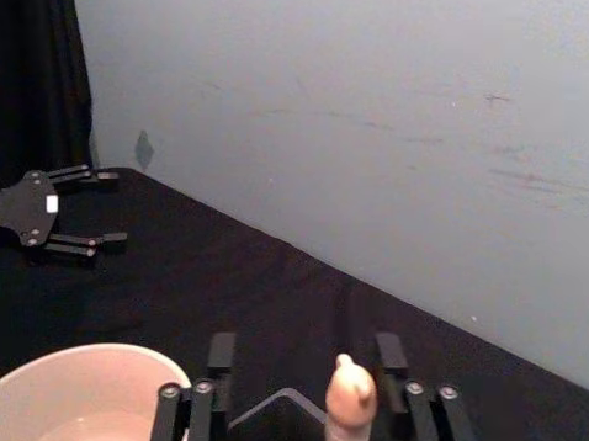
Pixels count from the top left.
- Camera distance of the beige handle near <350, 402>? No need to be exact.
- Roughly 17 cm.
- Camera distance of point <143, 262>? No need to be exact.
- Roughly 58 cm.
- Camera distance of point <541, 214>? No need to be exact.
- Roughly 39 cm.
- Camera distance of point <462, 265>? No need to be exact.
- Roughly 46 cm.
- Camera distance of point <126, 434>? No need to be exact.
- Roughly 33 cm.
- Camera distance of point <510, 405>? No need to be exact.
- Roughly 38 cm.
